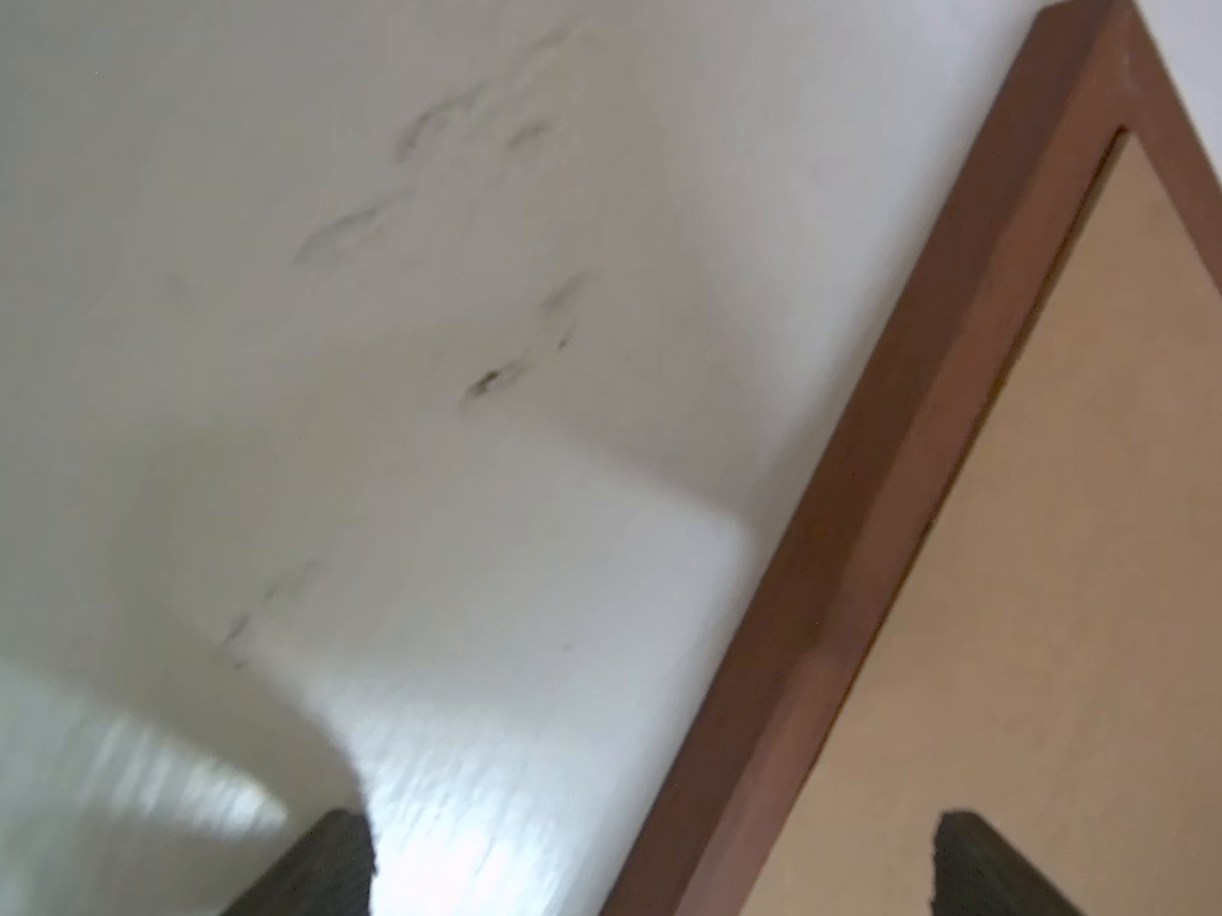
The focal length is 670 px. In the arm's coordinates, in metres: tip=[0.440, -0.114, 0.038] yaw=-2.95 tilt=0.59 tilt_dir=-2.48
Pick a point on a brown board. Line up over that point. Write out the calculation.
Brown board: pixel (1089, 570)
Where the gripper would land: (580, 765)
Offset right in the picture ≈ 0.115 m
Offset up in the picture ≈ 0.017 m
Picture right, in the arm's axes = (cos(yaw), sin(yaw)) = (cos(-2.95), sin(-2.95)) = (-0.982, -0.190)
Picture up, in the arm's axes = (-sin(yaw), cos(yaw)) = (0.190, -0.982)
Move = offset right × picture right + offset up × picture up = 0.115 × (-0.982, -0.190) + 0.017 × (0.190, -0.982) = (-0.110, -0.039) m
New position = tip + move = (0.440, -0.114) + (-0.110, -0.039) = (0.330, -0.153) m
Distance to move = √((-0.110)² + (-0.039)²) = 0.117 m
Lined up to begin with (within 0.02 m)? 0.117 ≥ 0.02, so no
